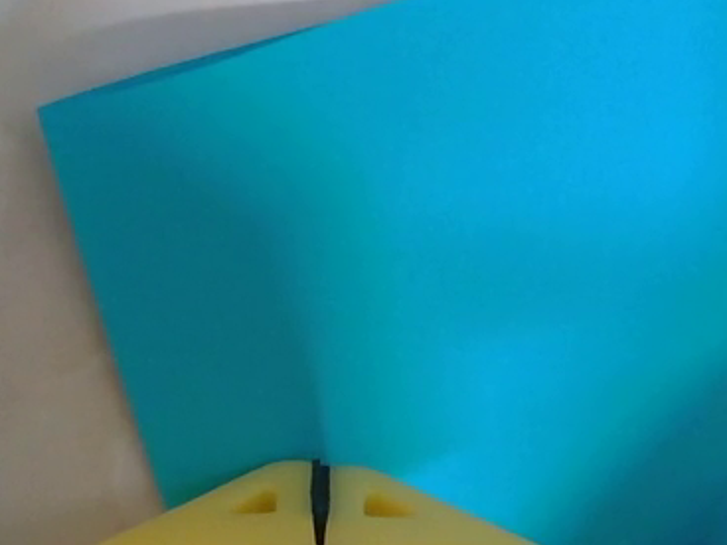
Which of the spot at pixel (291,87) or the spot at pixel (666,50) is the shorter distance from the camera? It looks like the spot at pixel (291,87) is nearer.
what is distance of the spot at pixel (295,536) to the camera
Use centimeters. The depth is 7 cm.
What's the camera's distance to the spot at pixel (226,46)? Use centimeters. About 8 cm.
What's the camera's distance to the spot at pixel (532,309)? Use centimeters. It's about 11 cm away.
Guess how far the spot at pixel (123,461) is from the lens. Use centimeters. Estimated at 8 cm.
Distance of the spot at pixel (360,87) from camera < 15 cm? Answer yes or no. yes
Next, the distance between the spot at pixel (666,50) and the spot at pixel (295,536). Use centimeters. My estimate is 8 cm.
